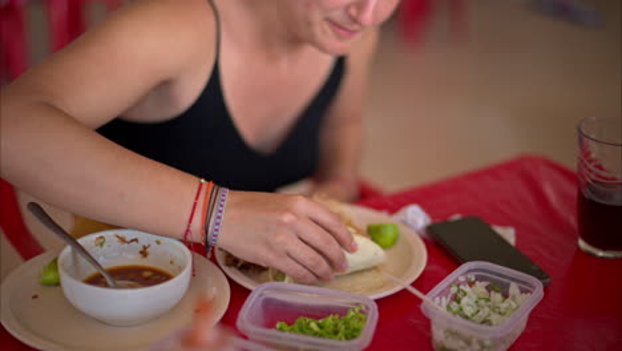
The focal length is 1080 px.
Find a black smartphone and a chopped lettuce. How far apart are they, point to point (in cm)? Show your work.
Black smartphone: pixel (481, 245), depth: about 124.2 cm
Chopped lettuce: pixel (328, 326), depth: about 102.2 cm
Gap across the image: about 19.1 cm
Depth gap = 124.2 - 102.2 = 22.0 cm
Distance = sqrt(gap across the image^2 + depth gap^2) = sqrt(19.1^2 + 22.0^2) = 29.1 cm
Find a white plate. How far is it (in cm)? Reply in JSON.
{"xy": [364, 279], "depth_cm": 118.0}
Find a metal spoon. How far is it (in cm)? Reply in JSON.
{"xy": [76, 246], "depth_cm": 106.7}
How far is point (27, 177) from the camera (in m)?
1.062
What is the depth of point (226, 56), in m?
1.402
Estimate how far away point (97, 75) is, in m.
1.171
